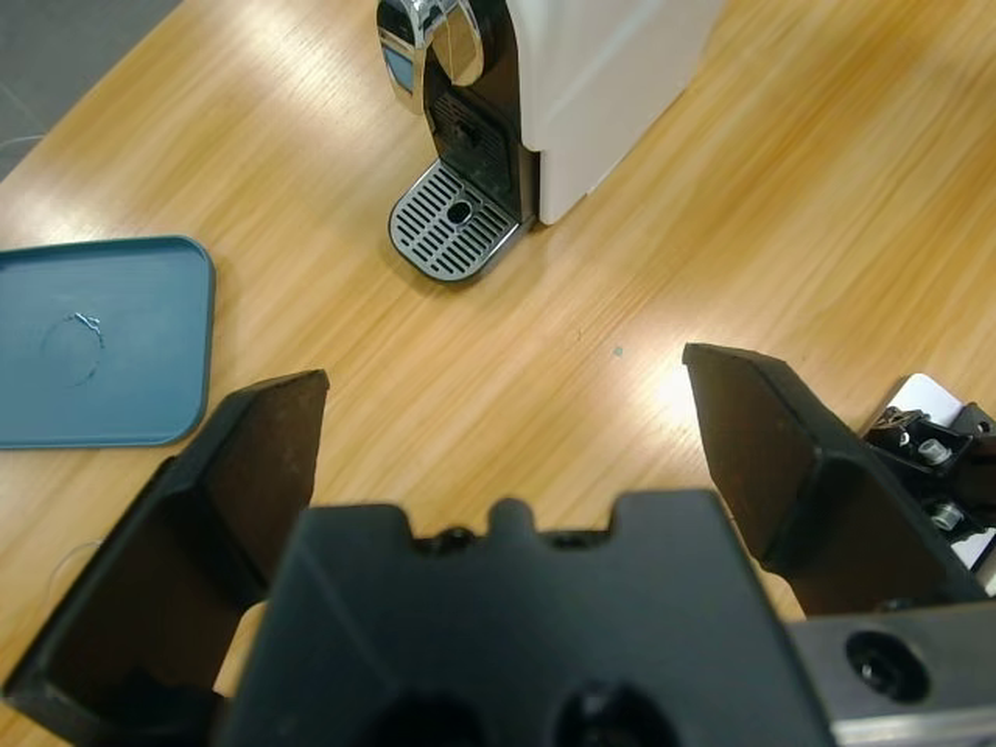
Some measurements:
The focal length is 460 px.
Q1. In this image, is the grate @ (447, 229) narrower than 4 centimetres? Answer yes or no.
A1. No

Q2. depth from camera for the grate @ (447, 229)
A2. Roughly 34.5 centimetres

